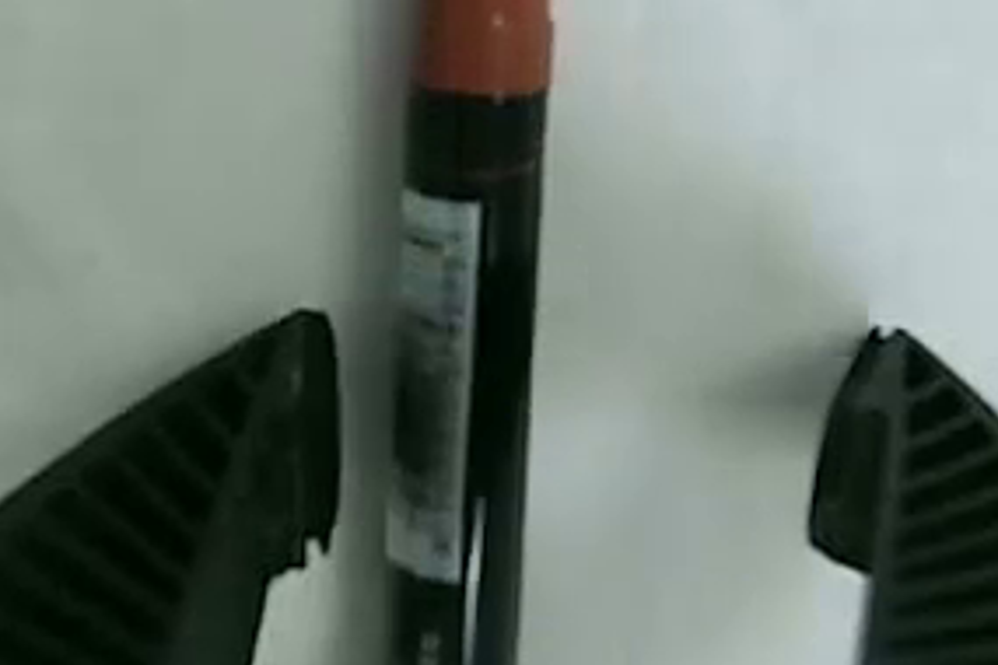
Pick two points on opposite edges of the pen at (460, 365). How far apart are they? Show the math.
Actual span ≈ 1.2 cm
Edge pixels: (396, 364), (529, 367)
Apparent span = √((529 − 396)² + (367 − 364)²) = 133 px
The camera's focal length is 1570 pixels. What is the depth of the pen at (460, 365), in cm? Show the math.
Depth = focal length × actual span ÷ apparent span = 1570 × 1.2 ÷ 133 = 14.2 cm
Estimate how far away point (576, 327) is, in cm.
15.4
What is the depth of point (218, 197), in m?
0.144
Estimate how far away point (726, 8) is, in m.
0.146
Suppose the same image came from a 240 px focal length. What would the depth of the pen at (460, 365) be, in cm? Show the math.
Depth = focal length × actual span ÷ apparent span = 240 × 1.2 ÷ 133 = 2.2 cm
